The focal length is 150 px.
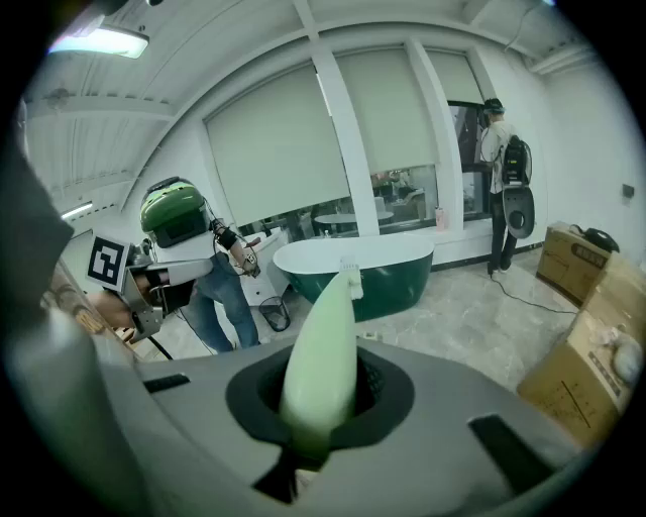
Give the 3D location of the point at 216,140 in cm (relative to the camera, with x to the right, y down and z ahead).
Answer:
(-139.3, -149.3, 142.2)

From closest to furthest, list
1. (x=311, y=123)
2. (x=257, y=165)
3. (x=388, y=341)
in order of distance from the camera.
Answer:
(x=388, y=341), (x=311, y=123), (x=257, y=165)

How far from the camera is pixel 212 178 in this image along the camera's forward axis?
154.2cm

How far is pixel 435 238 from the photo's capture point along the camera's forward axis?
4.424ft

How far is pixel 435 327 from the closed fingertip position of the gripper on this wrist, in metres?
1.268

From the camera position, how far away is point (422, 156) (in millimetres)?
1190

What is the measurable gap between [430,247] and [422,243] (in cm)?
17.2

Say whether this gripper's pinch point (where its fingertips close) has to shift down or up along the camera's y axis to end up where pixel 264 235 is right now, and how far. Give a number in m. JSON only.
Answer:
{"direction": "up", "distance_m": 0.277}

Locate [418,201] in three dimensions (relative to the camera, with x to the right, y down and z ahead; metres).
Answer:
(1.114, -0.660, 1.585)

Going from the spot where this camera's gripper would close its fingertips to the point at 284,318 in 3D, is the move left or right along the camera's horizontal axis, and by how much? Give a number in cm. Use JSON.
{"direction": "left", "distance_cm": 38.7}

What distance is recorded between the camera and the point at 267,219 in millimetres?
1960

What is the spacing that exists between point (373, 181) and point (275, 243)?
129.8 cm

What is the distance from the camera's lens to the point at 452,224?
131.1 centimetres

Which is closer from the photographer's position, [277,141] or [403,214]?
[277,141]

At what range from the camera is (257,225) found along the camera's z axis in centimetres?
205.5

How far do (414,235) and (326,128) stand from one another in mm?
1341

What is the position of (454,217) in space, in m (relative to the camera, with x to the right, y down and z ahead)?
(1.332, -0.402, 1.253)

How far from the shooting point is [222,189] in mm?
1694

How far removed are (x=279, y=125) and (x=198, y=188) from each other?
4.244 ft

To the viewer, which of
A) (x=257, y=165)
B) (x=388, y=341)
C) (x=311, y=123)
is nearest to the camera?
(x=388, y=341)

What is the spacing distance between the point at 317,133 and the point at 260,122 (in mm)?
684

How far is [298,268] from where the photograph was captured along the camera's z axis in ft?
4.515

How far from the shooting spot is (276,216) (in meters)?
1.886

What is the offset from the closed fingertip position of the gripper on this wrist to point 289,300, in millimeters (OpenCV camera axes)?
(-417, 468, 1641)

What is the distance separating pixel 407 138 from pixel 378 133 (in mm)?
294

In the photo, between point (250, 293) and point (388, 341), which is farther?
point (250, 293)
